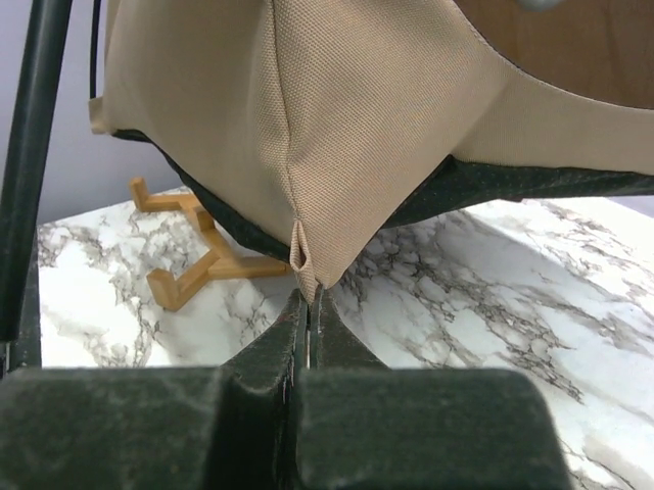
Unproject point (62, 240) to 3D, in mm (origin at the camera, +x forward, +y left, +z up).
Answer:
(517, 348, 9)

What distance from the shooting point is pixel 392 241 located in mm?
501

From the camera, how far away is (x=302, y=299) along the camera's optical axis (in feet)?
0.440

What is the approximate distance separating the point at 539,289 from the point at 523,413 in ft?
1.472

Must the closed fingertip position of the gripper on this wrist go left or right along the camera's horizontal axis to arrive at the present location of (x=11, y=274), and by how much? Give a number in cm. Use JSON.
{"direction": "left", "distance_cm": 5.2}

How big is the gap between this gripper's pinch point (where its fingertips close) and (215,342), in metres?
0.260

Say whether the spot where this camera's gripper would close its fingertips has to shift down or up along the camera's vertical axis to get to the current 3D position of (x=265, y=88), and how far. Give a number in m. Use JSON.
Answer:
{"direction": "up", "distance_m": 0.067}

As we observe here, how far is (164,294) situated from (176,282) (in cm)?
1.6

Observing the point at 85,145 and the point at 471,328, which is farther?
the point at 85,145

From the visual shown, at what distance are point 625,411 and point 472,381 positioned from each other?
0.376 m

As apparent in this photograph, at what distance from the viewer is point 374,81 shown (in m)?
0.127

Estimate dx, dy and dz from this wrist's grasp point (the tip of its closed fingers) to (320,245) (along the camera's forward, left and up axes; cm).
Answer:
(-1.4, -0.3, 2.0)

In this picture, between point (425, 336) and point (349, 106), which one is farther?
point (425, 336)

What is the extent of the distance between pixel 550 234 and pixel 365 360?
506 mm

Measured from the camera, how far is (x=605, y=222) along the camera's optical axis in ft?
1.733

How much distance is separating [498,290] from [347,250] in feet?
1.096

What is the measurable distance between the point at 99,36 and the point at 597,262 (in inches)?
26.33

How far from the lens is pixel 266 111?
0.122 m

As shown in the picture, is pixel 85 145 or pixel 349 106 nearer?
pixel 349 106

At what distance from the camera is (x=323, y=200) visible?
0.131 m

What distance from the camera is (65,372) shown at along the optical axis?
3.5 cm

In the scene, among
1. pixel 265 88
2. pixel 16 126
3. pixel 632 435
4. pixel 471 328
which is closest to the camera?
pixel 16 126

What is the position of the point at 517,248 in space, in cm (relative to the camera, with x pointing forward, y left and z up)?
(48.5, -22.8, -0.2)

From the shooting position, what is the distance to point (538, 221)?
0.534 m

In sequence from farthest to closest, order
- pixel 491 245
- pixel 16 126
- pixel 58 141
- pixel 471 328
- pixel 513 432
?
pixel 58 141, pixel 491 245, pixel 471 328, pixel 16 126, pixel 513 432

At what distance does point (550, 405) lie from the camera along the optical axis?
0.319 metres

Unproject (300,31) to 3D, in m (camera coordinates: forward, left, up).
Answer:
(0.113, 0.008, 0.061)
